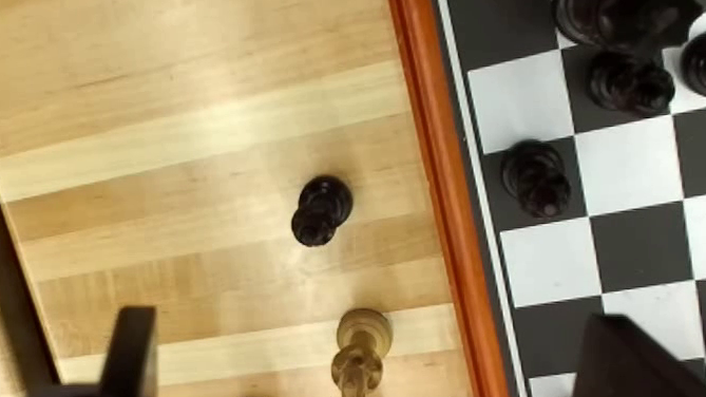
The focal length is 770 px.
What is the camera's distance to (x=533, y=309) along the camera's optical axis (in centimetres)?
40.0

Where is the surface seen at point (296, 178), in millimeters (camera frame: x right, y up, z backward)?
(-31, 10, -417)

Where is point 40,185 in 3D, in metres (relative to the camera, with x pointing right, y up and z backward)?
(-0.184, 0.009, -0.437)

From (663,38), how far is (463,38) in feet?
0.390

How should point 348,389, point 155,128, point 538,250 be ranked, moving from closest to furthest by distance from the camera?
point 348,389 → point 538,250 → point 155,128

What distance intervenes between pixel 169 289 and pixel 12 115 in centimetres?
13.6

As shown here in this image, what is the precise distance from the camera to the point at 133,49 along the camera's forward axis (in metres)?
0.408

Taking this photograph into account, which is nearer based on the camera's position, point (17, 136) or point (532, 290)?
point (532, 290)

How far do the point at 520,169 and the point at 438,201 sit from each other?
0.179ft

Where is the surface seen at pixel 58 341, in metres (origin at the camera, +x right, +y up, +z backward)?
(-0.185, -0.090, -0.462)

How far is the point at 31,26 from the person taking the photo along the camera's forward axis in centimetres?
41.1

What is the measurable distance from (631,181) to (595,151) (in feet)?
0.069

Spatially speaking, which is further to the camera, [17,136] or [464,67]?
[17,136]

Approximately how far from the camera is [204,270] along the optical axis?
437 millimetres

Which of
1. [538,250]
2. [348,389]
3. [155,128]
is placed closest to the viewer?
[348,389]

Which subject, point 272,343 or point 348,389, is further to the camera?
point 272,343

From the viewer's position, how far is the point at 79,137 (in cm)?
42.6

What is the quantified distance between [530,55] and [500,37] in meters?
0.016

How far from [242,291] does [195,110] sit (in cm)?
10.6

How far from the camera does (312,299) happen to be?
1.422 feet

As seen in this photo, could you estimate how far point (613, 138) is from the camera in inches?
14.81

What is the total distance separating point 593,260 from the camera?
1.281 ft

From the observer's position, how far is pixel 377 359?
1.271ft
